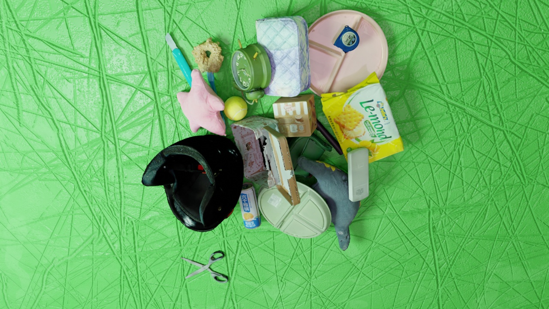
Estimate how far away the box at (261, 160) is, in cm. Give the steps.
Edges: (267, 117), (292, 205)
True size ≈ 23.3 cm
Apparent size = sqrt((292 - 267)^2 + (205 - 117)^2) = 91 px
Focal length ≈ 390 px
Depth = focal length * true size / apparent size = 390 * 23.3 / 91 = 99.9 cm
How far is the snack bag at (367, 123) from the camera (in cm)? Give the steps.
Edges: (348, 89), (378, 160)
True size ≈ 20.3 cm
Apparent size = sqrt((378 - 348)^2 + (160 - 89)^2) = 77 px
Depth = focal length * true size / apparent size = 390 * 20.3 / 77 = 102.8 cm
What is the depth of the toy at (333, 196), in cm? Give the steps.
Edges: (299, 157), (346, 249)
True size ≈ 29.6 cm
Apparent size = sqrt((346 - 299)^2 + (249 - 157)^2) = 103 px
Depth = focal length * true size / apparent size = 390 * 29.6 / 103 = 112.1 cm
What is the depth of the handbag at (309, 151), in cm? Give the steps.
Edges: (289, 148), (332, 148)
True size ≈ 12.0 cm
Apparent size = 332 - 289 = 43 px
Depth = focal length * true size / apparent size = 390 * 12.0 / 43 = 108.8 cm
